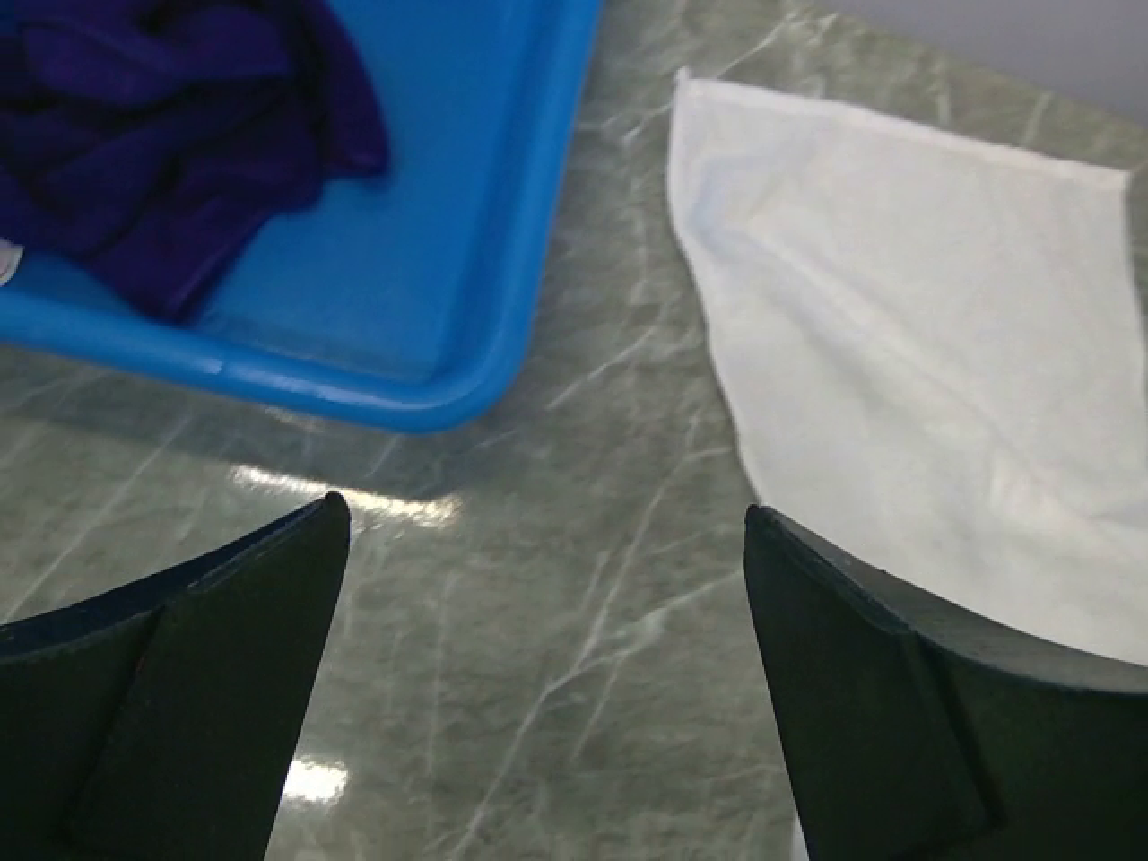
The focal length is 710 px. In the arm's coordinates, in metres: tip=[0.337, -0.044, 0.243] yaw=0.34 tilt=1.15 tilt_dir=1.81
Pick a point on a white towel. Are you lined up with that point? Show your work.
White towel: at (922, 314)
Going straight down, the gripper lands at: (462, 576)
Offset right in the picture ≈ 0.288 m
Offset up in the picture ≈ 0.175 m
Picture right, in the arm's axes = (cos(yaw), sin(yaw)) = (cos(0.34), sin(0.34)) = (0.943, 0.333)
Picture up, in the arm's axes = (-sin(yaw), cos(yaw)) = (-0.333, 0.943)
Move = offset right * picture right + offset up * picture up = 0.288 * (0.943, 0.333) + 0.175 * (-0.333, 0.943) = (0.213, 0.261) m
Goal = tip + move = (0.337, -0.044) + (0.213, 0.261) = (0.550, 0.217) m
Length of the move = sqrt(0.213^2 + 0.261^2) = 0.337 m
Lined up (within 0.02 m)? 0.337 >= 0.02, so no
